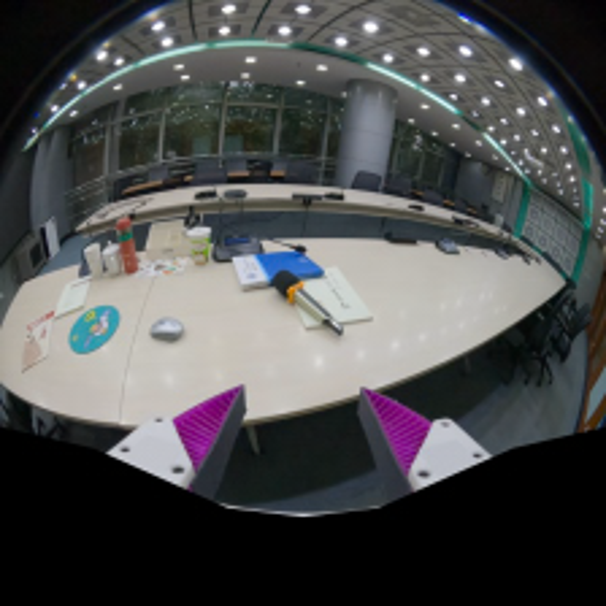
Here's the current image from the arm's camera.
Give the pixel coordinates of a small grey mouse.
x=169, y=328
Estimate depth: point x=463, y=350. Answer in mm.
615 millimetres
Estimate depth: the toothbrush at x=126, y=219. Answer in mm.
I don't see any toothbrush in this image.
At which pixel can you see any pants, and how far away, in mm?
I can't tell, because I don't see any pants.
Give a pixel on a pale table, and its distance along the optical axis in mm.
x=407, y=325, 685 millimetres
